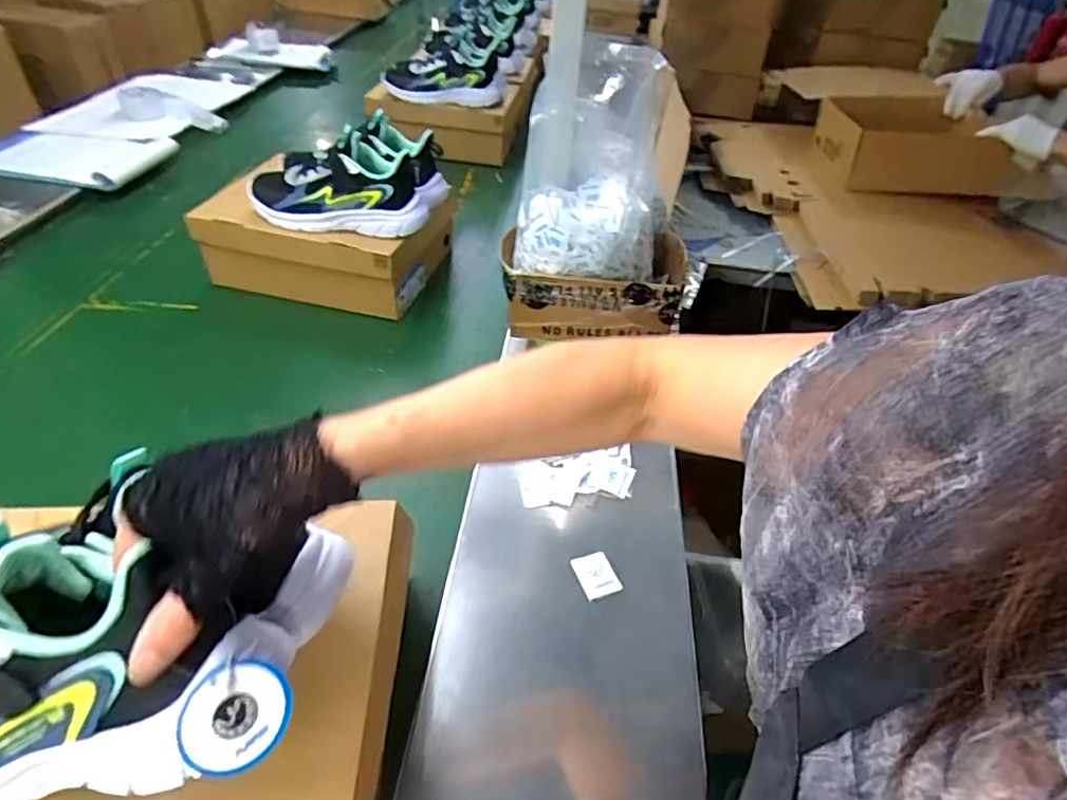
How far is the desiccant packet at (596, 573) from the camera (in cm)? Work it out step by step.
Opposite edges: (586, 555), (607, 596)
Real span: about 4.6 cm
Span in pixels = sqrt((607 - 586)^2 + (596 - 555)^2) = 46 px
Focal length: about 600 px
Depth = focal length * real span / span in pixels = 600 * 4.6 / 46 = 60.0 cm
